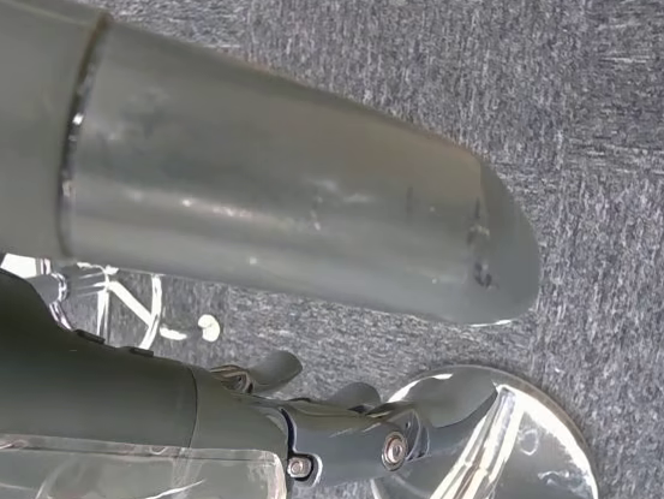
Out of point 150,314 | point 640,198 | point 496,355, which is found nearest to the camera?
point 640,198

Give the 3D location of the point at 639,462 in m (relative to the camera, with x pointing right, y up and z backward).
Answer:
(0.372, -0.257, -0.599)

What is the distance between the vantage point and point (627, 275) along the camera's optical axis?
58.3 cm

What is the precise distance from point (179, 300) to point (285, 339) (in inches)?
8.96

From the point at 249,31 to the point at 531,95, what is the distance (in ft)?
1.433

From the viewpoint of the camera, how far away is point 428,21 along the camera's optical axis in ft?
2.173

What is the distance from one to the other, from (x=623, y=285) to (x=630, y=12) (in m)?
0.302

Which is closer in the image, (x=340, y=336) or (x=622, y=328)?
(x=622, y=328)

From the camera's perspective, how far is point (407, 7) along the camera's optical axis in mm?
673

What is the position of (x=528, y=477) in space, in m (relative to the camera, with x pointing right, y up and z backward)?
(0.251, -0.290, -0.637)

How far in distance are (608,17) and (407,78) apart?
24.2 centimetres

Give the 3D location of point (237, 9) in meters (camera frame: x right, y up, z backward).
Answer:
(-0.144, 0.368, -0.804)

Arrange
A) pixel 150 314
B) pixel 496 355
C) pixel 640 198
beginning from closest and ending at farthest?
pixel 640 198 < pixel 496 355 < pixel 150 314

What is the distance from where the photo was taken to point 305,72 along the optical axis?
763 mm

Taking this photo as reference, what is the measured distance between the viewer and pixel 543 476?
628 mm

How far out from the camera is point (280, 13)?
769 millimetres

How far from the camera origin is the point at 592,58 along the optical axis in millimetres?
575

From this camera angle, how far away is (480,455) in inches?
26.23

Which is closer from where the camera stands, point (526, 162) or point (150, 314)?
point (526, 162)

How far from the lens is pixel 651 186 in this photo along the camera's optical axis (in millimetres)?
561

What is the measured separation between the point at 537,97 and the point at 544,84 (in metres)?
0.016

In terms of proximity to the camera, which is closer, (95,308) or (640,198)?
(640,198)

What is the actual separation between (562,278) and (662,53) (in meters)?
0.268
